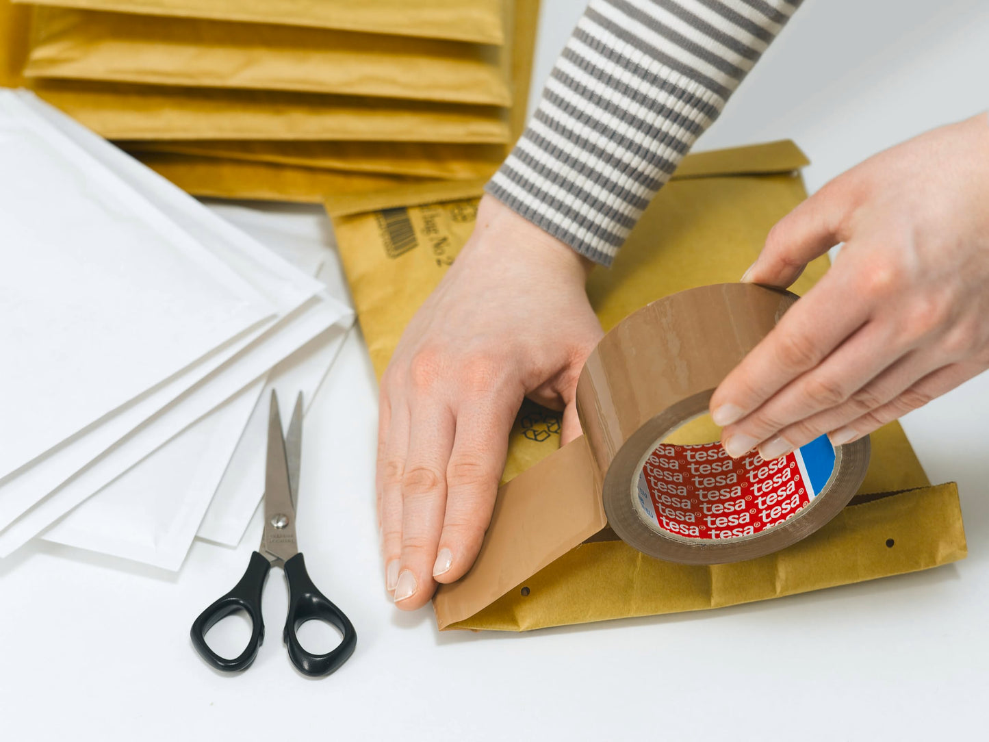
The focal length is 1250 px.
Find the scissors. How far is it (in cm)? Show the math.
Location: (282, 558)
Opposite edges: (274, 392), (291, 663)
Apparent size = sqrt((291 - 274)^2 + (663 - 392)^2) = 272 px
Actual size: about 11.3 cm
Depth = focal length * actual size / apparent size = 1250 * 11.3 / 272 = 51.9 cm
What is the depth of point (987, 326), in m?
0.421
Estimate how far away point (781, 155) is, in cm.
71.4
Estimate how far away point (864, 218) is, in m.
0.422
